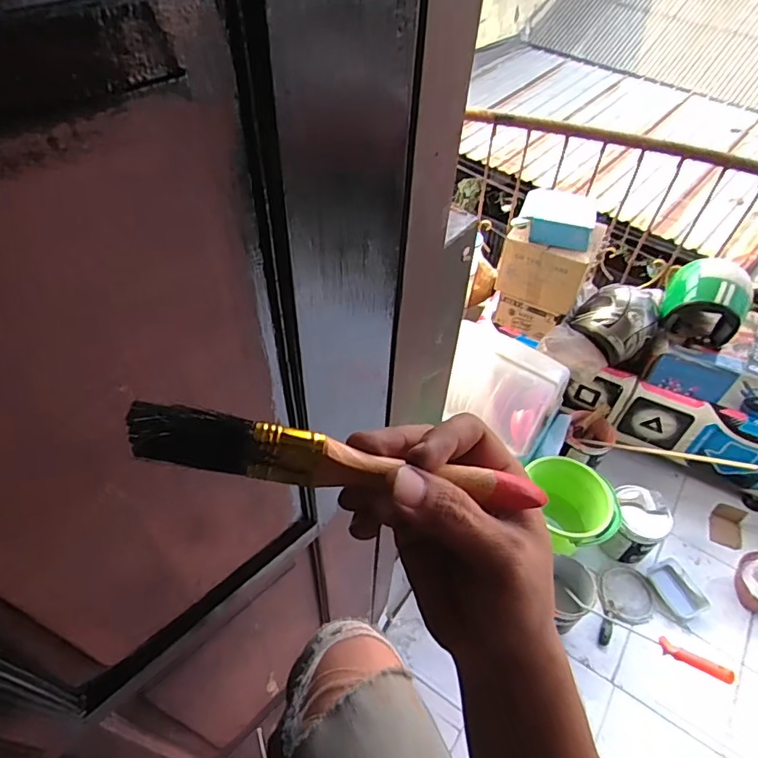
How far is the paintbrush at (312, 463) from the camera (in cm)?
21.0
